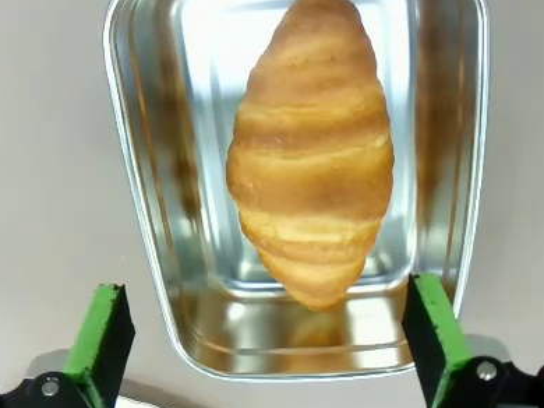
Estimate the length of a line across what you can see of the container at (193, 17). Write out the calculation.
Physical size ~ 12.2 cm
Edges: (127, 169), (482, 147)
Size in pixels = sqrt((482 - 127)**2 + (169 - 147)**2) = 356 px
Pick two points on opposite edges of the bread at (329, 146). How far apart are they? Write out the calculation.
Physical size ~ 5.7 cm
Edges: (230, 146), (391, 146)
Size in pixels = 391 - 230 = 161 px
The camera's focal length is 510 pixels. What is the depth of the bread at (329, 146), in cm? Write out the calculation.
Distance from the camera = focal length * physical size / size in pixels = 510 * 5.7 / 161 = 18.1 cm
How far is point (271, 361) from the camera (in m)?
0.219
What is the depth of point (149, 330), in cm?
28.2
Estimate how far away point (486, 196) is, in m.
0.229
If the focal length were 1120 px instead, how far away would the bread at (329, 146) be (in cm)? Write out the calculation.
Distance from the camera = focal length * physical size / size in pixels = 1120 * 5.7 / 161 = 39.7 cm
